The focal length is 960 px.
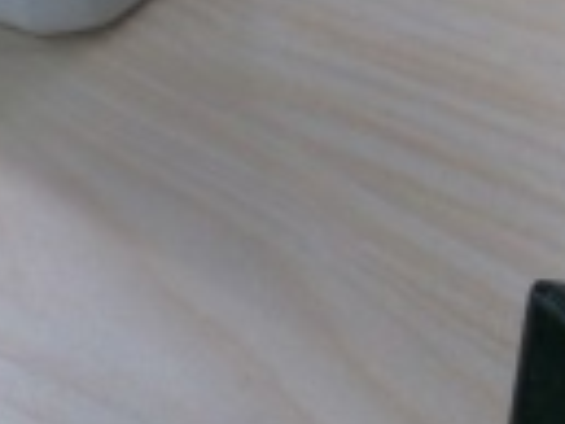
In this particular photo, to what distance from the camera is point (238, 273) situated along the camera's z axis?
16.1 centimetres

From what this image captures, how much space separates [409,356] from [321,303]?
0.052 feet

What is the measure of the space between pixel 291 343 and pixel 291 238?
0.067 ft

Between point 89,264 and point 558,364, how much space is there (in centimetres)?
8.5

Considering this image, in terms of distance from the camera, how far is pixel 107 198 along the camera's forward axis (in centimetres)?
16.7

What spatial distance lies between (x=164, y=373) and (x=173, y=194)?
0.116ft

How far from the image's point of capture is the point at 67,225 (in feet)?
0.533

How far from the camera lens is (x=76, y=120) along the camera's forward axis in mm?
177

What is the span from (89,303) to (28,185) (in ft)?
0.089

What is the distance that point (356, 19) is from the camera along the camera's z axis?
20.0 centimetres

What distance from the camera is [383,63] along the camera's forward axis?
194mm

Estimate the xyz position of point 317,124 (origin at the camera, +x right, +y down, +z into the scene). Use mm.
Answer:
(6, -16, 182)

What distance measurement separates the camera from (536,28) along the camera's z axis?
20.4 cm

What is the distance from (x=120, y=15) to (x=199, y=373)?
7.8cm

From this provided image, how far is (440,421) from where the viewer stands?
5.91 inches

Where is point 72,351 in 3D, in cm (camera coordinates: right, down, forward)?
(-3.4, 2.2, 14.8)

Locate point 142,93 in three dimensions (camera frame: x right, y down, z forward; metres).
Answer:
(-0.027, -0.023, 0.182)

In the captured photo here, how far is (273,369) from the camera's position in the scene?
0.497 feet
